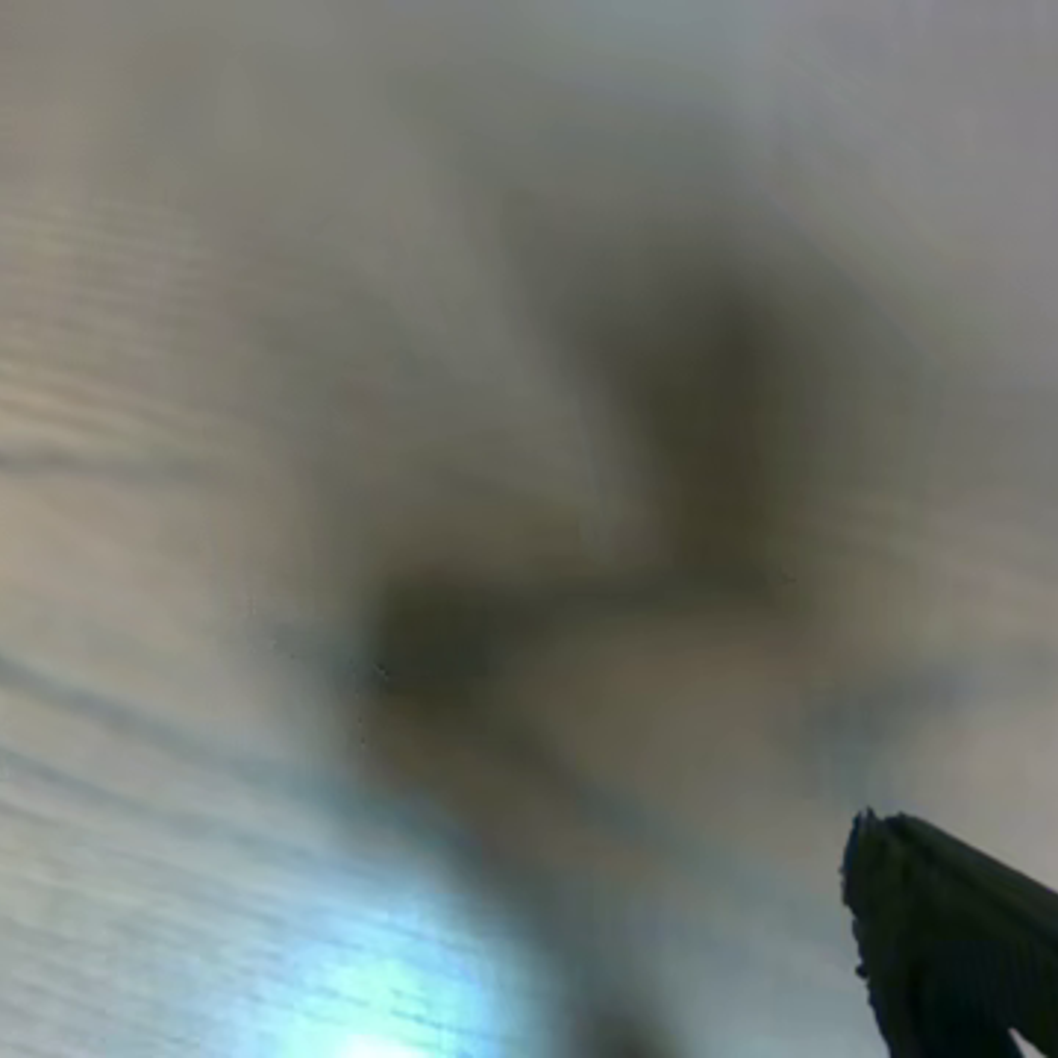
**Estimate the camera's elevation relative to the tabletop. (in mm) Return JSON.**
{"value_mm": 228}

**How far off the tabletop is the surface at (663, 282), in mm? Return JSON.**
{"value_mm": 0}

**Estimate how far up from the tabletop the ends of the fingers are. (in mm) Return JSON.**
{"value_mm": 129}

